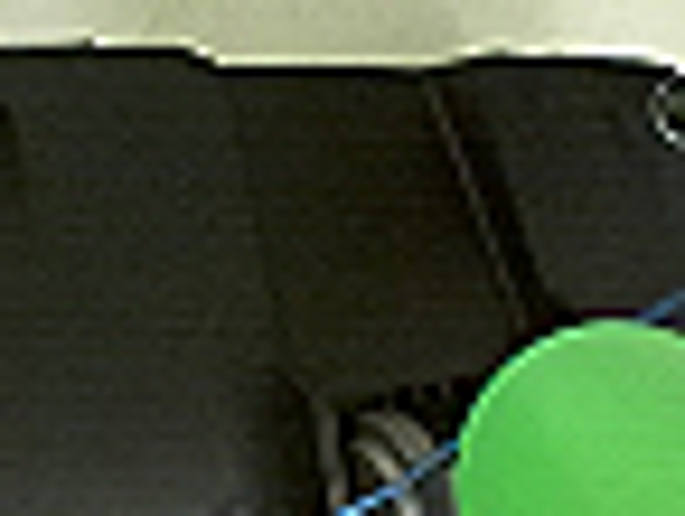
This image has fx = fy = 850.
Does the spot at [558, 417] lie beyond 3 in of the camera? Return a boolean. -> true
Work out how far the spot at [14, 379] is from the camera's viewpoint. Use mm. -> 414
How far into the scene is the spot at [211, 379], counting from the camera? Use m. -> 0.439
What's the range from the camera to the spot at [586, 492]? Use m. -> 0.163
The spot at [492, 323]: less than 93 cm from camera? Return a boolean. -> true
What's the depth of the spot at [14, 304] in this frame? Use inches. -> 16.7
